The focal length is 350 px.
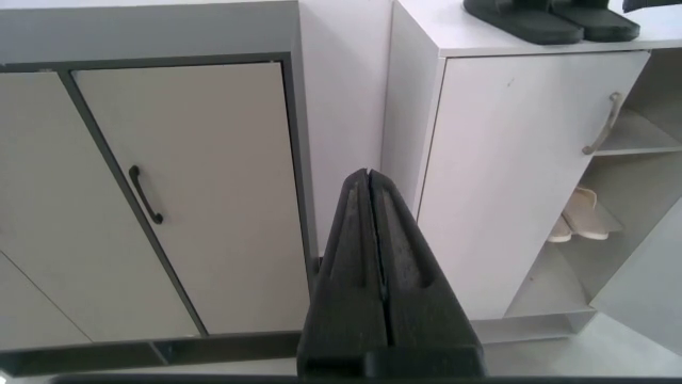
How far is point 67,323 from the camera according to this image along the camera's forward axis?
0.700 metres

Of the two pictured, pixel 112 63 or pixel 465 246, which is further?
pixel 465 246

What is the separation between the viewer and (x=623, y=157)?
726 millimetres

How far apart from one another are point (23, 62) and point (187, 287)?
1.384 ft

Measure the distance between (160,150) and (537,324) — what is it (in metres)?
0.956

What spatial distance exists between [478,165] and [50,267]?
722 mm

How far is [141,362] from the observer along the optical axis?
2.791 feet

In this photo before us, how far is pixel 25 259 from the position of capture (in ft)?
1.875

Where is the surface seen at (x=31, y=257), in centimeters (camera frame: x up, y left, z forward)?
(-10.1, 51.1, 56.9)

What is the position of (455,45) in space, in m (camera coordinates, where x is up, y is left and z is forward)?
(0.181, -0.138, 0.415)

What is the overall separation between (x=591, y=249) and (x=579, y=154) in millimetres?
432

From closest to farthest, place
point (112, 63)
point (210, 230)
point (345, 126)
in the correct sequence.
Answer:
point (112, 63)
point (210, 230)
point (345, 126)

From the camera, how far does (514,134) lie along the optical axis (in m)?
0.476

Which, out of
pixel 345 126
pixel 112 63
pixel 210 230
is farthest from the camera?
pixel 345 126

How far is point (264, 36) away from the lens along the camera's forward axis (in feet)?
1.535

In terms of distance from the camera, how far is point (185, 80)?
1.340 feet

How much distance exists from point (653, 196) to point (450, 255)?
410 mm

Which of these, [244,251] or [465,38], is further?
[244,251]

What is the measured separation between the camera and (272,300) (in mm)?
702

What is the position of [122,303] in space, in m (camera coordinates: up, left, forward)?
(-0.208, 0.424, 0.669)

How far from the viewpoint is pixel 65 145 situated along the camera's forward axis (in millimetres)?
446

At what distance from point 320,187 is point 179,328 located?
444 mm

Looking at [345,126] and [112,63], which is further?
[345,126]
